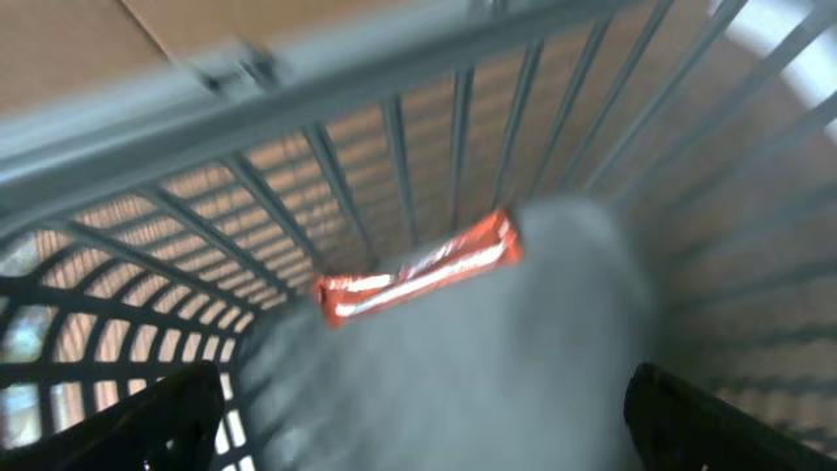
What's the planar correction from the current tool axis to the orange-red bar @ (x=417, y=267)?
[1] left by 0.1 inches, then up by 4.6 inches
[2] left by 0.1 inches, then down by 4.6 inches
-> [2]
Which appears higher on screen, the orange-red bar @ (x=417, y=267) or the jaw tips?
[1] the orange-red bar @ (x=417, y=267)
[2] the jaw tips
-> [1]
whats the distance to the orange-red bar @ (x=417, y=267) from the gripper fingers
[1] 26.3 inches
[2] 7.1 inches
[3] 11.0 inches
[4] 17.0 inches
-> [3]
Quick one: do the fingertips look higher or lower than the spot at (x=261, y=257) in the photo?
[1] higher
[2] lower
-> [2]
